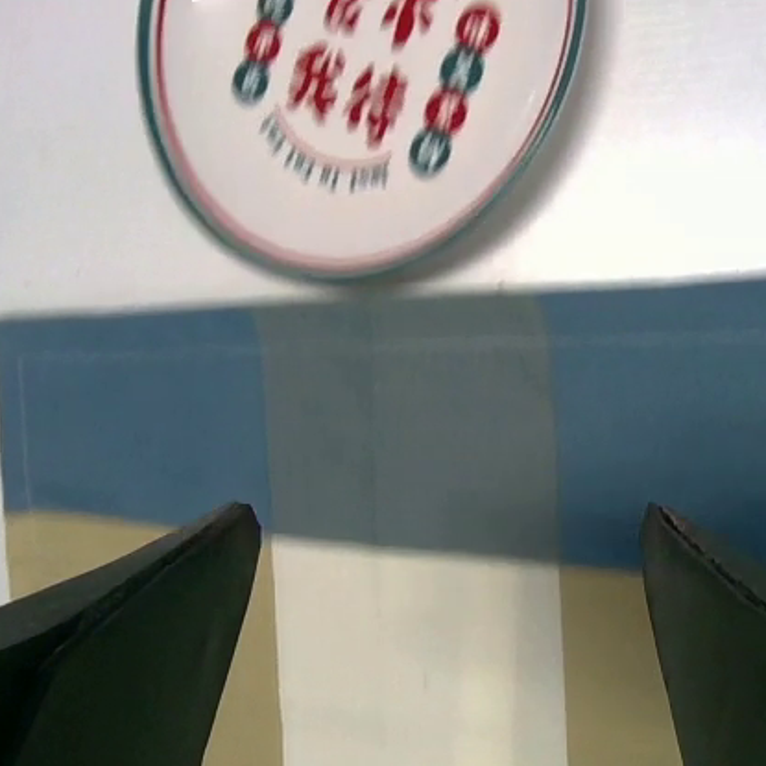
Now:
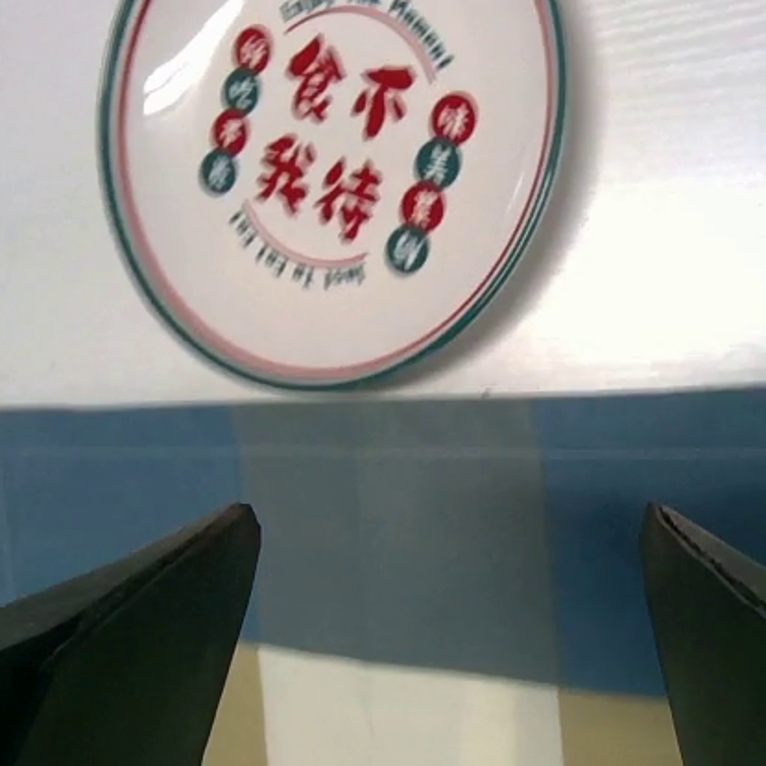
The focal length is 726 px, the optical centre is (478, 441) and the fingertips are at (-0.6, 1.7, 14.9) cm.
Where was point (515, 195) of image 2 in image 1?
[532, 99]
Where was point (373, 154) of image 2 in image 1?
[400, 62]
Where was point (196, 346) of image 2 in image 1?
[223, 240]
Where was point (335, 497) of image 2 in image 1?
[352, 390]
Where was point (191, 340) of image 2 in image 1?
[218, 235]
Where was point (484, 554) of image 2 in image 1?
[493, 440]
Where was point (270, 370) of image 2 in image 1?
[294, 265]
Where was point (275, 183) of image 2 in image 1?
[305, 91]
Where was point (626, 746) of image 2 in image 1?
[622, 624]
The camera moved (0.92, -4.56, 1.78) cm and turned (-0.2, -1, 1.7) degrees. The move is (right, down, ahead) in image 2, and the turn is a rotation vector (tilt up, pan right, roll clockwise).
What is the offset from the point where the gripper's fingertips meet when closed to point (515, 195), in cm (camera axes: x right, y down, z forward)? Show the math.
In image 1: (532, 99)
Lens distortion: small
With the camera's turn undone = (532, 99) rotated by (0.2, 1, -1.7) degrees = (535, 94)
Parallax in y = 94 - 195 = -101 px
Pixels from centre = 94 - 441 = -347 px
Depth = (focal length · move down - pixels from centre · move ahead) / parallax = (726 · (-4.56) - (-347) · 1.78) / (-101) = (-3310.56 - (-617.66)) / (-101) = -2692.9 / (-101) = 26.7 cm
Right of the camera = (x - centre x) · depth / focal length = (515 - 478) · 26.7 / 726 = 1.4 cm
Down from the camera = (y - centre y) · depth / focal length = (195 - 441) · 26.7 / 726 = -9.0 cm
Offset = (right, down, depth) - fingertips = (1.4, -9.0, 26.7) - (-0.6, 1.7, 14.9) = (2.0, -10.7, 11.8) cm
Between the fingers? no
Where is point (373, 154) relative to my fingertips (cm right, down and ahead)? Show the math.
In image 1: (400, 62)
Lens distortion: small
With the camera's turn undone = (400, 62) rotated by (0.2, 1, -1.7) degrees = (401, 62)
Parallax in y = 62 - 154 = -92 px
Pixels from centre = 62 - 441 = -379 px
Depth = (focal length · move down - pixels from centre · move ahead) / parallax = (726 · (-4.56) - (-379) · 1.78) / (-92) = (-3310.56 - (-674.62)) / (-92) = -2635.94 / (-92) = 28.7 cm
Right of the camera = (x - centre x) · depth / focal length = (373 - 478) · 28.7 / 726 = -4.2 cm
Down from the camera = (y - centre y) · depth / focal length = (154 - 441) · 28.7 / 726 = -11.3 cm
Offset = (right, down, depth) - fingertips = (-4.2, -11.3, 28.7) - (-0.6, 1.7, 14.9) = (-3.6, -13.0, 13.8) cm
Between the fingers? no
